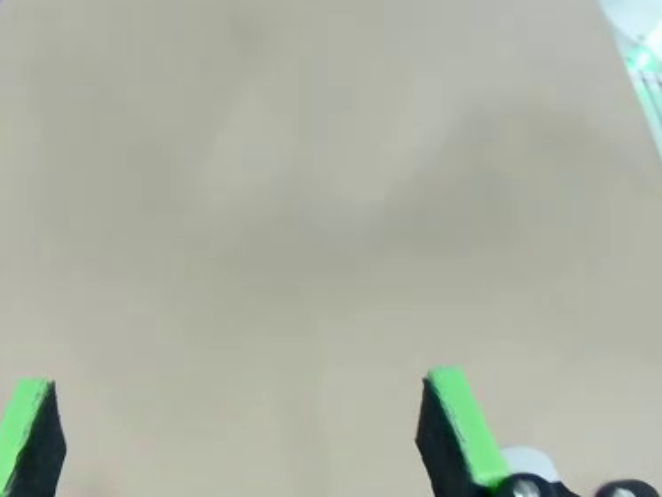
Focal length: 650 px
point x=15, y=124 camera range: 43.2 centimeters
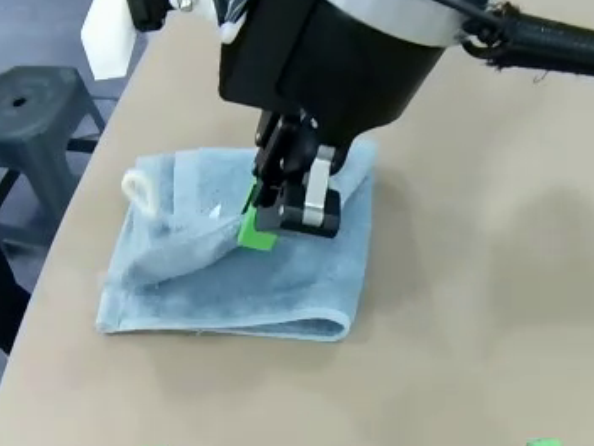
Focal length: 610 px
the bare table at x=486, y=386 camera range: 38.0 centimeters
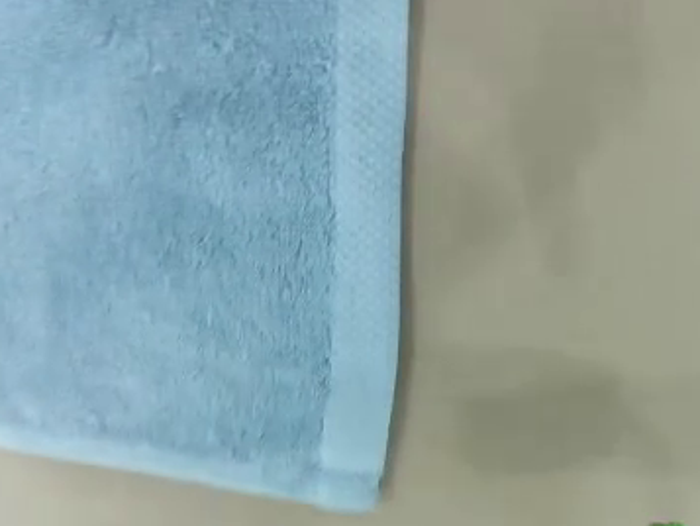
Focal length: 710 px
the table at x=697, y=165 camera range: 16.0 centimeters
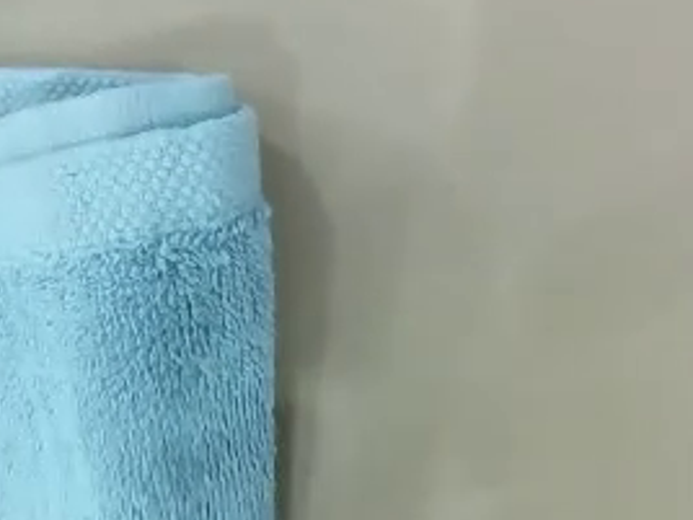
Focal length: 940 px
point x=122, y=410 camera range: 19.5 centimeters
